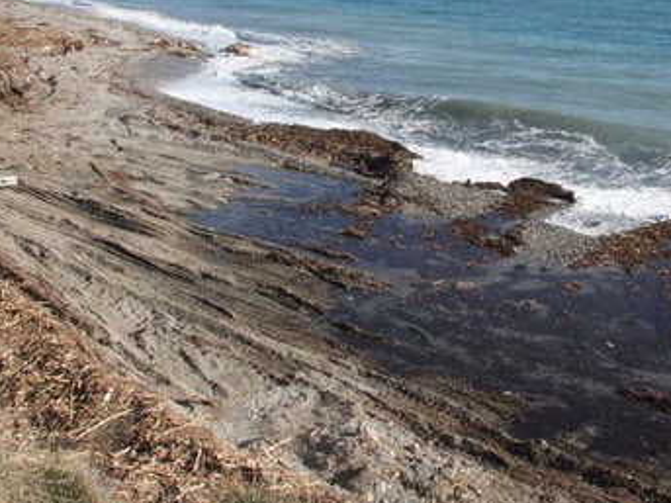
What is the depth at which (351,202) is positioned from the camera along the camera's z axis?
68.8 ft

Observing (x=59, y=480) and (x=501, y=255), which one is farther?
(x=501, y=255)

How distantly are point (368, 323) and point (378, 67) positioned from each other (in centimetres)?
2700

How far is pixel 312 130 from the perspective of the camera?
26958mm

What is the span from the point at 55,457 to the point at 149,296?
24.4 ft

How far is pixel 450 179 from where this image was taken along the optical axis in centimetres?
2323

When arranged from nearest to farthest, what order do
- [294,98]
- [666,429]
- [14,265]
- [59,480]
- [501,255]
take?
[59,480]
[666,429]
[14,265]
[501,255]
[294,98]

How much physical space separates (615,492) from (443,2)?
70549mm

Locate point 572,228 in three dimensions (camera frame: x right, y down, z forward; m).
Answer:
(5.03, -0.50, 19.95)

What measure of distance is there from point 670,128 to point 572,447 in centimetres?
2056

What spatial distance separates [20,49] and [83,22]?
486 inches

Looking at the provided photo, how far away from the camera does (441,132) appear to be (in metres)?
29.0

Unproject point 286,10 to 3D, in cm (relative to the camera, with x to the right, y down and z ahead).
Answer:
(-341, -1680, 6572)

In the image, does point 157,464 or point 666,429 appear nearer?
point 157,464

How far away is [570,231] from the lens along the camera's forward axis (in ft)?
64.2

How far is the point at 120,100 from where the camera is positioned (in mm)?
29928

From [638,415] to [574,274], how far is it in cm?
500

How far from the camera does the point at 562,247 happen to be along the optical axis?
61.3 feet

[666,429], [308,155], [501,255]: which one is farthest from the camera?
[308,155]

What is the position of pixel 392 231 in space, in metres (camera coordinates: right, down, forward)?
(1.16, -0.40, 19.25)

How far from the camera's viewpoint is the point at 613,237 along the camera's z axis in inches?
757

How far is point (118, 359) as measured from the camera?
498 inches

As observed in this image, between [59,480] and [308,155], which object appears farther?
[308,155]
